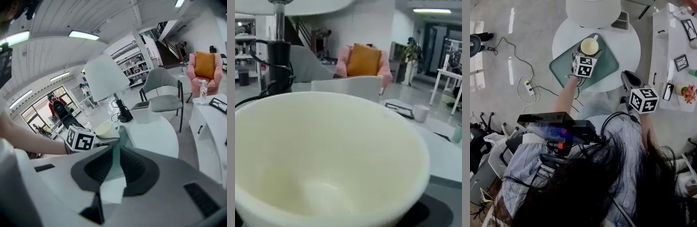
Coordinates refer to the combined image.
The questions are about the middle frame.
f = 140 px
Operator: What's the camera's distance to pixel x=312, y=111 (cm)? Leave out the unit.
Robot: 11.3
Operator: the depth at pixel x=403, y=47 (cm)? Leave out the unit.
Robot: 465.1
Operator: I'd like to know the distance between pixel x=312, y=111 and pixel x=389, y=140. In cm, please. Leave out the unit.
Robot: 6.6
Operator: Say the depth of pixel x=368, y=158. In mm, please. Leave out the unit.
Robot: 117
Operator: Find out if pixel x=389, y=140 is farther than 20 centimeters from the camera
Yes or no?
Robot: no
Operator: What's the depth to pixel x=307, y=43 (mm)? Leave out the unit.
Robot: 5468
